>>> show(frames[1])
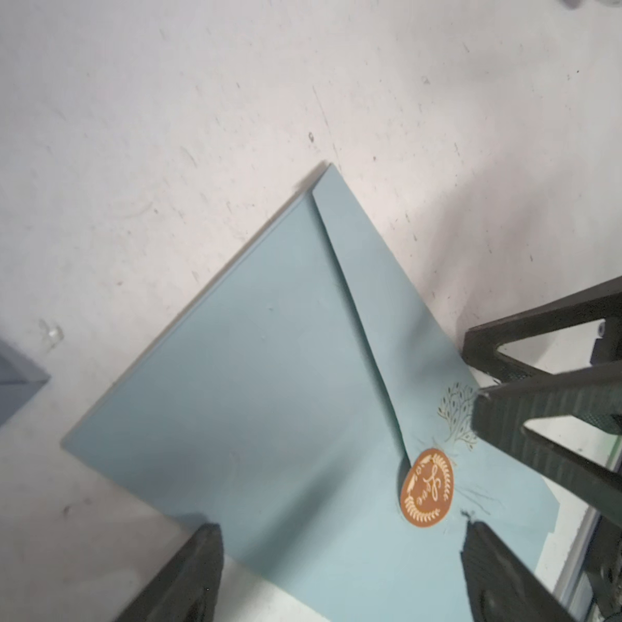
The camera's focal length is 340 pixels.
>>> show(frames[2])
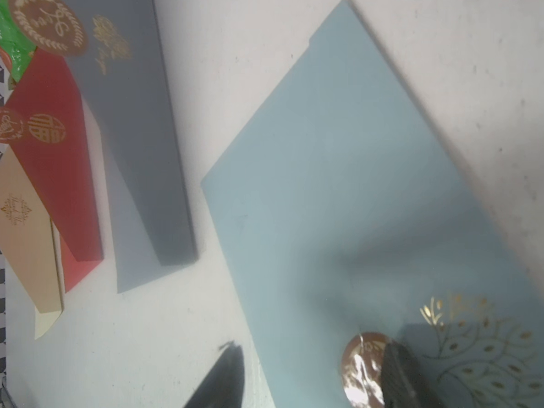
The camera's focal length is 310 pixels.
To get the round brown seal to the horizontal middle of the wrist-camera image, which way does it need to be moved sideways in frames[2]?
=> right
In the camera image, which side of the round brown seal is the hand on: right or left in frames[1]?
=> left
